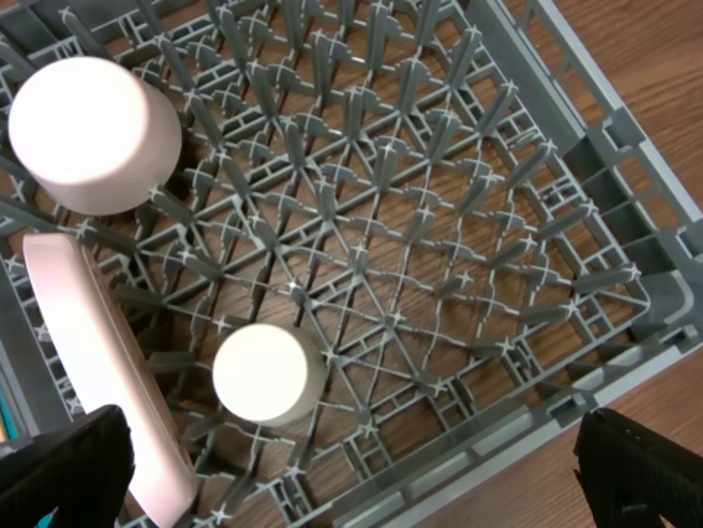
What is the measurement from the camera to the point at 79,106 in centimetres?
33.5

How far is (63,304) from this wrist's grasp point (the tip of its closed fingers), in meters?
0.182

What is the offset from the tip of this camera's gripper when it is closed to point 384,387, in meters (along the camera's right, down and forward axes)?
(0.026, 0.066, 0.292)

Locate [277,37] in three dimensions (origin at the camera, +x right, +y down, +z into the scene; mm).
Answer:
(-68, -208, 435)

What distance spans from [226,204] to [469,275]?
217 mm

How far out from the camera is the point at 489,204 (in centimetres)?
41.8

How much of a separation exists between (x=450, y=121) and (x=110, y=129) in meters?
0.250

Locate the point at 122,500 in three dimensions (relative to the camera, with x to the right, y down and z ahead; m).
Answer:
(-0.045, 0.046, 0.093)

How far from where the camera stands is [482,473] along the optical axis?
293 mm

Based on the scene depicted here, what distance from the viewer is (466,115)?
0.425 m

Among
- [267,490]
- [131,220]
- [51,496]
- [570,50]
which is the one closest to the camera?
[51,496]

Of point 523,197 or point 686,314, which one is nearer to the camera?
point 686,314

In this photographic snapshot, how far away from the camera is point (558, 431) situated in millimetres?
296

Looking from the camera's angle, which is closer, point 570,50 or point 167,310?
point 570,50

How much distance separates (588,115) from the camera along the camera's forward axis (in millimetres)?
393

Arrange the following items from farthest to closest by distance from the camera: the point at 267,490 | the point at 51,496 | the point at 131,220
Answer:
the point at 131,220, the point at 267,490, the point at 51,496

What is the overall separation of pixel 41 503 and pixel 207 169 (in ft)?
1.234

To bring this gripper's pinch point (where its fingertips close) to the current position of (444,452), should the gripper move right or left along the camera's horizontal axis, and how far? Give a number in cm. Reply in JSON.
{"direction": "right", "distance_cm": 7.1}

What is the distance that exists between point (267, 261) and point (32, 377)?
0.647 feet

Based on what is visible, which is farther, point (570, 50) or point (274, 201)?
point (274, 201)

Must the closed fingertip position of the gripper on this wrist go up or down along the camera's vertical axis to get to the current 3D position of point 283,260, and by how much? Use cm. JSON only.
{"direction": "up", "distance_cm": 3.8}

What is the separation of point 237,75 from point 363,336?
0.258 m

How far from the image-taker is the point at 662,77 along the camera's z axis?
0.451m

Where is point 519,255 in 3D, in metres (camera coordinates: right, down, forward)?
(0.133, -0.006, 0.377)

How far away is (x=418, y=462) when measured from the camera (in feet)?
1.198

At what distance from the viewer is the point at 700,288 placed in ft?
1.124

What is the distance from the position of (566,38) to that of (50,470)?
0.391 meters
